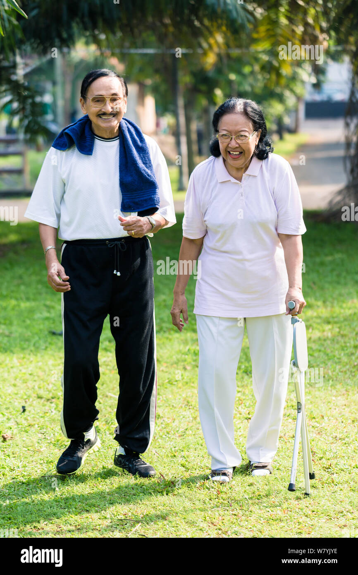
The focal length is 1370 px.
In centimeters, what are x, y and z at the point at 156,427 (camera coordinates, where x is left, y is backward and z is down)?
(15, -925, 94)

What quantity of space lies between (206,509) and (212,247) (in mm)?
1367

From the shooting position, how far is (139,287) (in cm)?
719

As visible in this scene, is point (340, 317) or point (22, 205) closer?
point (340, 317)

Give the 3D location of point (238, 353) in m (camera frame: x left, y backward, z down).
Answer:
(-0.32, -7.37, 0.36)

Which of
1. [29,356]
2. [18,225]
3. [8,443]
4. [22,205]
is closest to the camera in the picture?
[8,443]

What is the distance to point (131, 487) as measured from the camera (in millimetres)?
7457

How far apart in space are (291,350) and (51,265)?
1483mm

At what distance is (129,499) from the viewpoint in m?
7.16

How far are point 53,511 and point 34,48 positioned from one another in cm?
1429

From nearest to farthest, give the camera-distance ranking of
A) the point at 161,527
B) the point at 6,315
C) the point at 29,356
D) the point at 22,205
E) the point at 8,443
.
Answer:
the point at 161,527 → the point at 8,443 → the point at 29,356 → the point at 6,315 → the point at 22,205

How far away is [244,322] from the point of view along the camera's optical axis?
7.32 meters

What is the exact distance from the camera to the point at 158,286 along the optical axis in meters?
17.4

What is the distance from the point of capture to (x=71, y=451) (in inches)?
308

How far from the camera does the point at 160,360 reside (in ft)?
39.5

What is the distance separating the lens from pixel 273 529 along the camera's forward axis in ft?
21.1

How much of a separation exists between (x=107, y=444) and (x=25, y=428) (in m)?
0.83

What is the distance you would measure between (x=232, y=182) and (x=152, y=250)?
14384 millimetres

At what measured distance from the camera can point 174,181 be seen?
4462cm

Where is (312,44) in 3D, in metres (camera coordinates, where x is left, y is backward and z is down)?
(-2.08, -21.45, -3.80)

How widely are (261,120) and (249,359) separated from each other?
5.27 m

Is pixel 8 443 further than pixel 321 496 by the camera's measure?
Yes

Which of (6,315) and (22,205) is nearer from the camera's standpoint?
(6,315)
